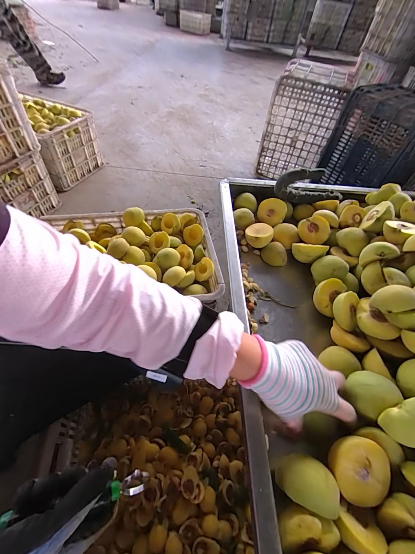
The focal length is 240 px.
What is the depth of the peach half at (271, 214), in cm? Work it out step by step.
Edges: (256, 212), (286, 212)
Real size ~ 7.1 cm
Apparent size = 286 - 256 = 30 px
Depth = focal length * real size / apparent size = 240 * 7.1 / 30 = 56.8 cm
